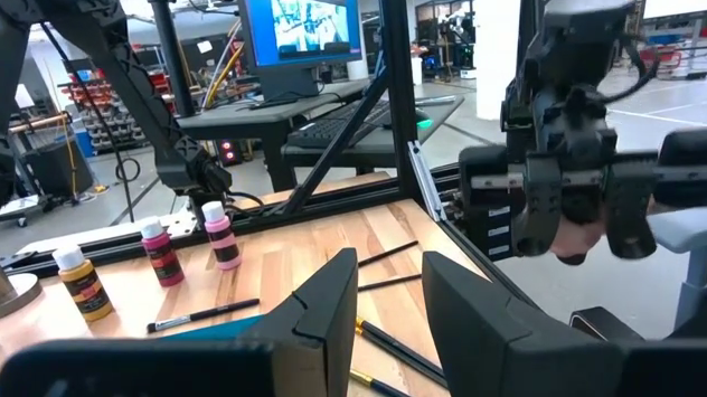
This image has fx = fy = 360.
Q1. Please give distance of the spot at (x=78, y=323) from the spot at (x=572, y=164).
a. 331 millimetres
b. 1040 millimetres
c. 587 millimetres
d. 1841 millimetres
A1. c

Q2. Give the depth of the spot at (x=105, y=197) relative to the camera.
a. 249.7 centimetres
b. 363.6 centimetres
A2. b

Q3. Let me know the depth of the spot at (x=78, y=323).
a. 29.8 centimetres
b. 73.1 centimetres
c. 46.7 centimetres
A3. c

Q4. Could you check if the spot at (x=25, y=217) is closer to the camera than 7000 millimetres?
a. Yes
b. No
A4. a

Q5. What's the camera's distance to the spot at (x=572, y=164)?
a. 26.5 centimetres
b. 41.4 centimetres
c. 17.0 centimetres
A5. a

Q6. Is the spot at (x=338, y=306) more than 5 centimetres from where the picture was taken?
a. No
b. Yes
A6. b

